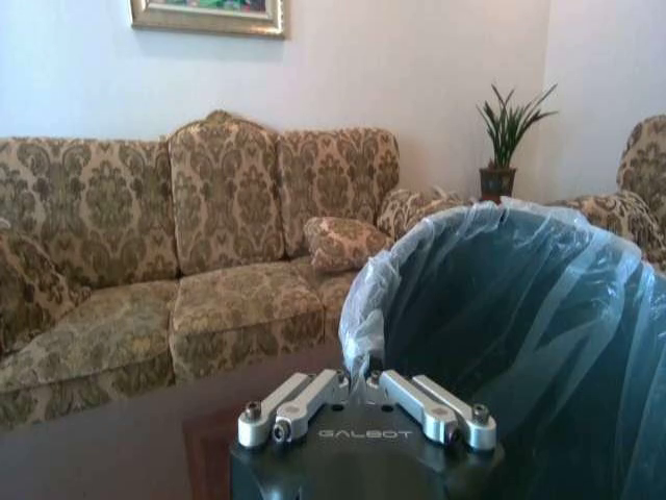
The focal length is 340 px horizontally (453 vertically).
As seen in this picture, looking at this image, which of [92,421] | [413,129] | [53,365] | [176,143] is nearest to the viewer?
[92,421]

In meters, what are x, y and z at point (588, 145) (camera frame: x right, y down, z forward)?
(1.966, -0.618, 2.571)

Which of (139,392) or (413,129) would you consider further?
(413,129)

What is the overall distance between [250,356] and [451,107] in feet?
6.781

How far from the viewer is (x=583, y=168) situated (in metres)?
2.628

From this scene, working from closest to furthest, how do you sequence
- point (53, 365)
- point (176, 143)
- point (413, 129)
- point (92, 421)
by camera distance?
point (92, 421)
point (53, 365)
point (176, 143)
point (413, 129)

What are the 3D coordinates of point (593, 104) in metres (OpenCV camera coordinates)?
(1.958, -0.832, 2.508)

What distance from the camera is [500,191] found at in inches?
95.11

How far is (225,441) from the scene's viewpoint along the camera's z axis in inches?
25.97

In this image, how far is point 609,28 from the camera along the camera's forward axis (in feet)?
7.755

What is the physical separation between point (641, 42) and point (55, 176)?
11.224ft

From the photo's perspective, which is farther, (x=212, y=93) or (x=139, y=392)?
(x=212, y=93)

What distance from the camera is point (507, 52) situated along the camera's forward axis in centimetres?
264.0

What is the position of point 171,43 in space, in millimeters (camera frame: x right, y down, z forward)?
(-880, -848, 1824)

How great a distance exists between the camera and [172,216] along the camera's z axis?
5.466 ft

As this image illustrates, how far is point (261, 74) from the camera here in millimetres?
2007

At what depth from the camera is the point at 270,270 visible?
63.97 inches

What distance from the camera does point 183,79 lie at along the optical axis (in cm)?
186.7

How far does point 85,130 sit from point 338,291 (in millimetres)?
1465

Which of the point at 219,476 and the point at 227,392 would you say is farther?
the point at 227,392

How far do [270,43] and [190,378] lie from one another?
1512 mm

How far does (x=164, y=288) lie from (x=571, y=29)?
3172mm

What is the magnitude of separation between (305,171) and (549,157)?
7.410 feet
